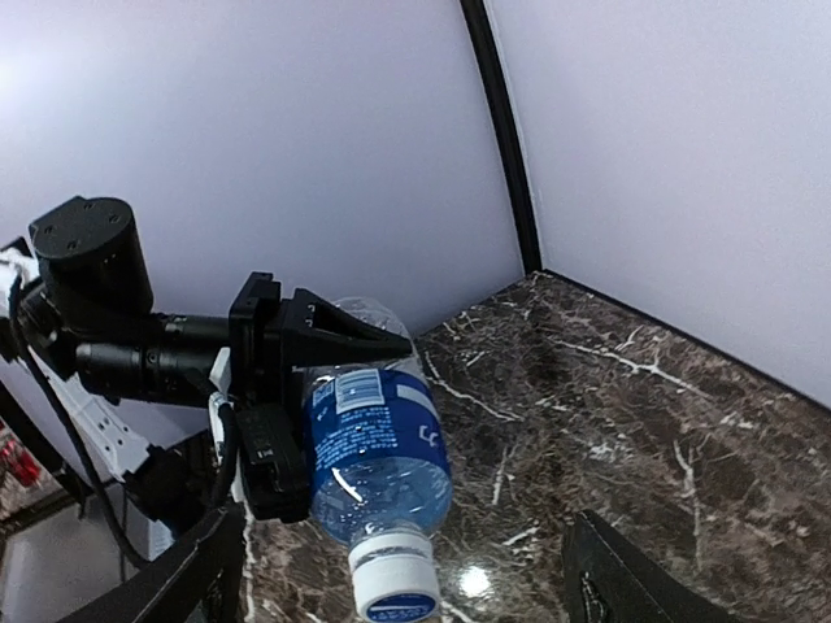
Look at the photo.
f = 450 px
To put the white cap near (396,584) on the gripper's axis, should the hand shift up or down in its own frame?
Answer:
Down
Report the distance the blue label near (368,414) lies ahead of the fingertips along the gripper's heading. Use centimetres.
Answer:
8.8 centimetres
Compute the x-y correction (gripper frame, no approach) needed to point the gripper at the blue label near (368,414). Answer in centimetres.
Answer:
Left: 1.6 centimetres and down: 3.3 centimetres
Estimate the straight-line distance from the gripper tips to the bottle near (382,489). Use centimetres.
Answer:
7.3 centimetres
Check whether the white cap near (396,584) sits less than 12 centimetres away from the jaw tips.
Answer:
Yes
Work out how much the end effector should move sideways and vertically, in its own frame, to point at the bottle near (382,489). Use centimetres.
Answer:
Left: 0.9 centimetres and down: 4.5 centimetres
